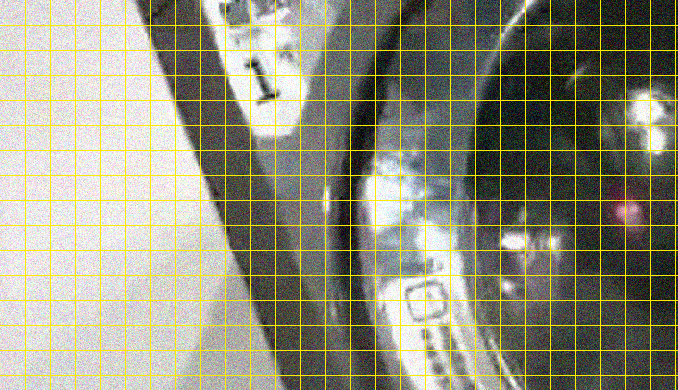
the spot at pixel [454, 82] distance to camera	0.616 meters.
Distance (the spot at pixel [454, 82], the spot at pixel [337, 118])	0.089 meters.
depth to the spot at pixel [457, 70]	0.618 meters.
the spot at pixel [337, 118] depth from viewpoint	0.631 meters.
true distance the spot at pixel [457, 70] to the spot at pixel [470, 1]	0.055 meters.
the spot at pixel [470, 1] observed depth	0.632 meters.
